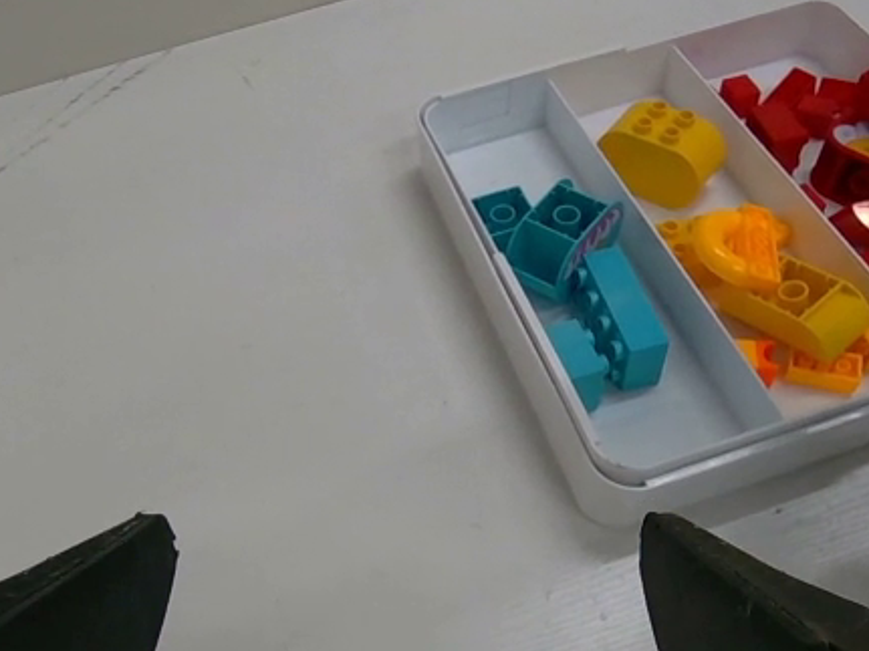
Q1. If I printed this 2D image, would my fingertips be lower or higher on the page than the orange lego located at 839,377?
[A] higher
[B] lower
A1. [B] lower

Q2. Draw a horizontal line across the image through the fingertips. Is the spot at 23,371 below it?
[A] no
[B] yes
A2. [A] no

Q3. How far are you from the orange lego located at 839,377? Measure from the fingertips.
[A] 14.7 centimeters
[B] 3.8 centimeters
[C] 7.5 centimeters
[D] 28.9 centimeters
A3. [D] 28.9 centimeters

